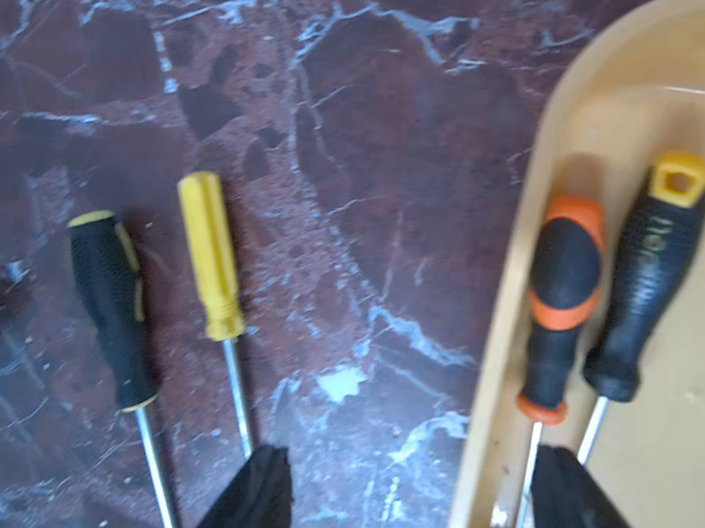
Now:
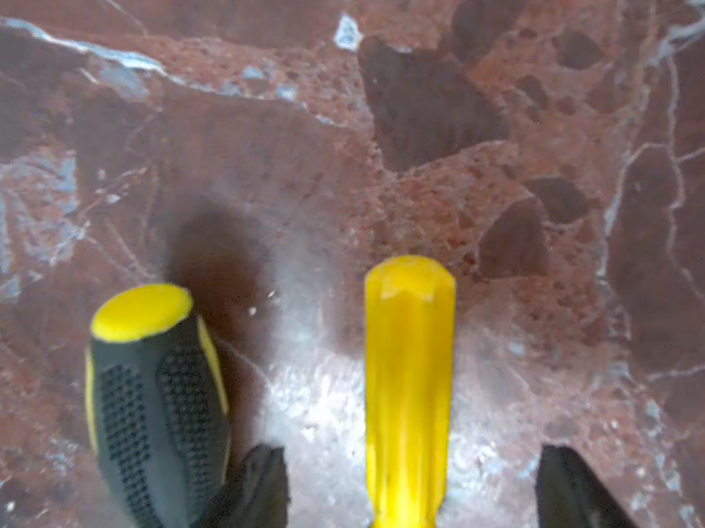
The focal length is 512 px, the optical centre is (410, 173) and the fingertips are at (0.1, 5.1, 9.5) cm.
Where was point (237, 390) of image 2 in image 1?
[145, 268]
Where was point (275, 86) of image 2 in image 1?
[146, 115]
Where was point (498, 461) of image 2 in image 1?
[272, 277]
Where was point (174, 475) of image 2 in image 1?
[106, 288]
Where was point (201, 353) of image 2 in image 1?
[119, 237]
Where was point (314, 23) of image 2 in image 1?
[157, 84]
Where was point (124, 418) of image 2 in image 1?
[82, 261]
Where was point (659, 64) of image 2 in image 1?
[295, 67]
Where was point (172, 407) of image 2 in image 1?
[103, 254]
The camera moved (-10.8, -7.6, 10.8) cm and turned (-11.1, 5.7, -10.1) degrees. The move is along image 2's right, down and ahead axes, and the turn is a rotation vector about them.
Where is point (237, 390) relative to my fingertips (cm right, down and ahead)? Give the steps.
Same point in image 1: (145, 268)
Lens distortion: small
Corrected for the turn = (145, 268) rotated by (11.1, -5.7, 10.1) degrees = (75, 116)
Shift in y = 116 - 390 = -274 px
Pixels from centre = 116 - 173 = -57 px
Depth = (focal length * move down - pixels from centre * move ahead) / shift = (512 * (-7.6) - (-57) * 10.8) / (-274) = (-3891.2 - (-615.6)) / (-274) = -3275.6 / (-274) = 12.0 cm
Right of the camera ≈ -4.0 cm
Down from the camera ≈ 4.7 cm
From the fingertips = (right, down, depth) - fingertips = (-4.0, 4.7, 12.0) - (0.1, 5.1, 9.5) = (-4.1, -0.4, 2.5) cm
Between the fingers? no
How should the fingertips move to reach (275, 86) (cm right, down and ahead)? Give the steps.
Same point in image 1: (146, 115)
Lens distortion: small
Corrected for the turn = (146, 115) rotated by (11.1, -5.7, 10.1) degrees = (87, -52)
Shift in x = 87 - 275 = -188 px
Pixels from centre = 87 - 410 = -323 px
Depth = (focal length * move right - pixels from centre * move ahead) / shift = (512 * (-10.8) - (-323) * 10.8) / (-188) = (-5529.6 - (-3488.4)) / (-188) = -2041.2 / (-188) = 10.9 cm
Right of the camera ≈ -2.9 cm
Down from the camera ≈ -1.7 cm
From the fingertips = (right, down, depth) - fingertips = (-2.9, -1.7, 10.9) - (0.1, 5.1, 9.5) = (-3.0, -6.8, 1.4) cm
Between the fingers? no
